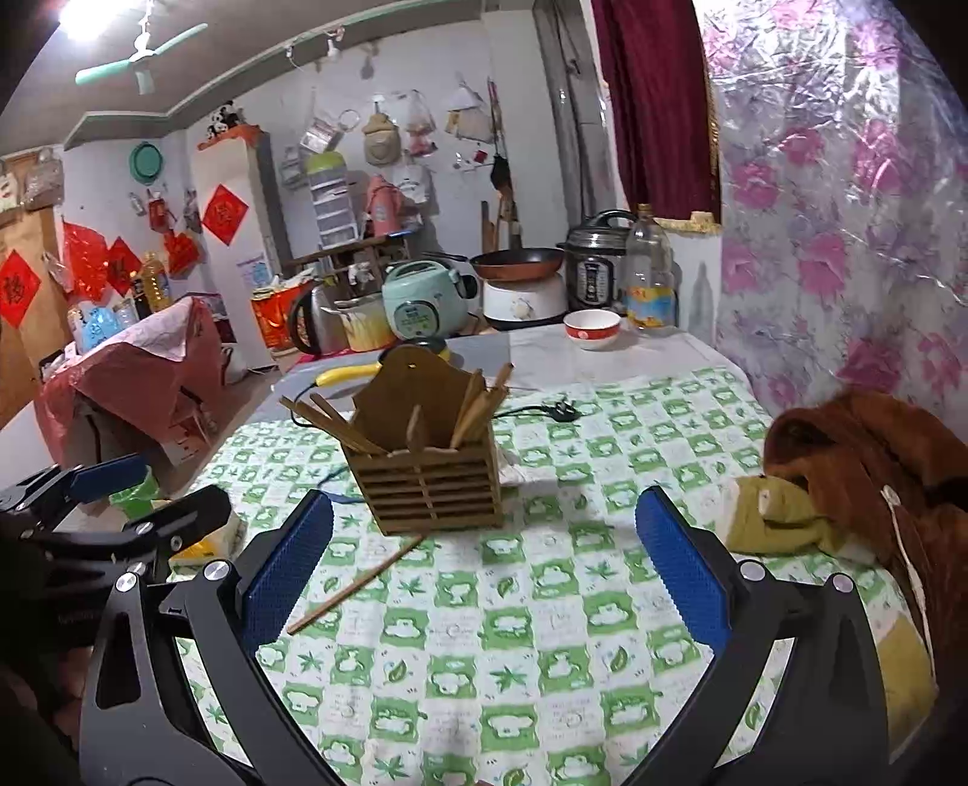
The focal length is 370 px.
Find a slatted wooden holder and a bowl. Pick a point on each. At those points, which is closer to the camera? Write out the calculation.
Slatted wooden holder: at (428, 490), depth ≈ 36.6 cm
Bowl: at (593, 328), depth ≈ 71.6 cm
Depths: 36.6 < 71.6
Answer: slatted wooden holder
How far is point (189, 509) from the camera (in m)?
0.10
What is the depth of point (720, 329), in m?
0.66
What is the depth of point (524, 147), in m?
1.90
